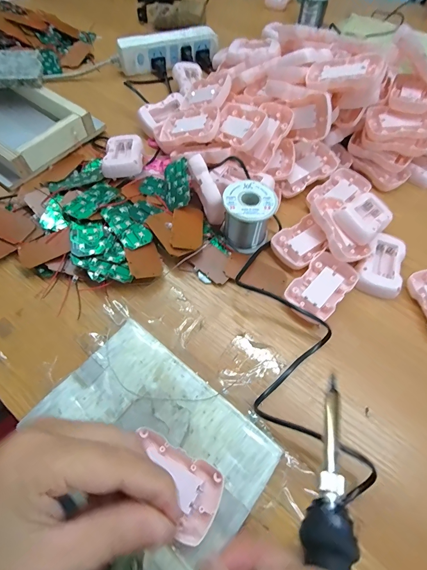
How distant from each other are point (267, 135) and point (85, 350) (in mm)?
344

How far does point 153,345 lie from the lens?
1.046 ft

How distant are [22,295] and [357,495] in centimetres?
38.7

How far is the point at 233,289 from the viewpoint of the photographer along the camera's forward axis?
36.0cm

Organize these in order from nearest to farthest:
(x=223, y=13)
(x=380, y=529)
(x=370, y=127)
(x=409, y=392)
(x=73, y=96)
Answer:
1. (x=380, y=529)
2. (x=409, y=392)
3. (x=370, y=127)
4. (x=73, y=96)
5. (x=223, y=13)

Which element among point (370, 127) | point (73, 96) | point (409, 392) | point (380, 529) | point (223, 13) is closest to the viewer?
point (380, 529)

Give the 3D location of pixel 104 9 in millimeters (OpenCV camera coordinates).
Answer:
(-283, -718, 800)

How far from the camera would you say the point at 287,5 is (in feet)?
2.500

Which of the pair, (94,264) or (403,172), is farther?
(403,172)

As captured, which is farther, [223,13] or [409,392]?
[223,13]

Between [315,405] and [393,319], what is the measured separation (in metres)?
0.134

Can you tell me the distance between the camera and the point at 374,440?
0.283 m

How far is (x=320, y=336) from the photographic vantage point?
32.8cm

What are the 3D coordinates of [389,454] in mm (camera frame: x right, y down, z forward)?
(159, 153, 277)

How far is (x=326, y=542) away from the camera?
12.2 centimetres

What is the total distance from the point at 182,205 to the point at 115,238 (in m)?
0.094

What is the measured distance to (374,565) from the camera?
0.246 meters

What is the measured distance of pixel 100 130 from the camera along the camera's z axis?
1.624 ft

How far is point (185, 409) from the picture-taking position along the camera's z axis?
0.288m

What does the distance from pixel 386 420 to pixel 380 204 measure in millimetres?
256

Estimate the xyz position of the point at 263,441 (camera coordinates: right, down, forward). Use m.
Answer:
(0.045, 0.141, 0.276)

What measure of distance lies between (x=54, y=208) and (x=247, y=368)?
31.6 centimetres

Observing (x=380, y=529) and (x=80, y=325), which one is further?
(x=80, y=325)
